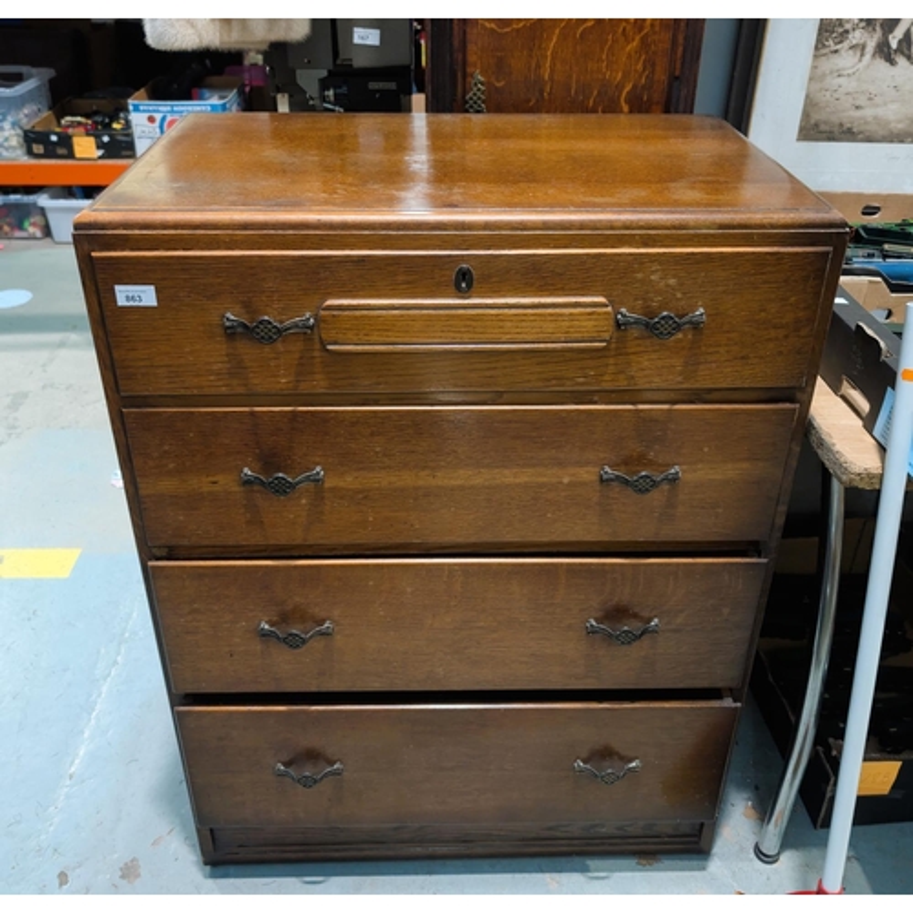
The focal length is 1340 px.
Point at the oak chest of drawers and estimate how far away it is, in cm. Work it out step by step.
Pixel: (459, 466)
Endpoints: (442, 855), (470, 115)
Size in the image = √((470 − 442)² + (855 − 115)²) = 741 px
Real size ≈ 84.5 cm
Distance = focal length × real size ÷ size in the image = 1340 × 84.5 ÷ 741 = 152.8 cm
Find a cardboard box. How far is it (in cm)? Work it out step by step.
Pixel: (172, 112)
Endpoints: (132, 125), (243, 84)
Size in the image = √((243 − 132)² + (125 − 84)²) = 118 px
Real size ≈ 28.9 cm
Distance = focal length × real size ÷ size in the image = 1340 × 28.9 ÷ 118 = 328.2 cm
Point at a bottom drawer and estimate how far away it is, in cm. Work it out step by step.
Pixel: (455, 762)
Endpoints: (187, 767), (724, 762)
Size in the image = √((724 − 187)² + (767 − 762)²) = 537 px
Real size ≈ 69.3 cm
Distance = focal length × real size ÷ size in the image = 1340 × 69.3 ÷ 537 = 172.9 cm
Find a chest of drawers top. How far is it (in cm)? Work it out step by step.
Pixel: (455, 179)
Endpoints: (77, 223), (822, 201)
Size in the image = √((822 − 77)² + (223 − 201)²) = 745 px
Real size ≈ 83.4 cm
Distance = focal length × real size ÷ size in the image = 1340 × 83.4 ÷ 745 = 150.0 cm
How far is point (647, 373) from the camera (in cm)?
146.0
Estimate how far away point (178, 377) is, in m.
1.446
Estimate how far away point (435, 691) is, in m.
1.692
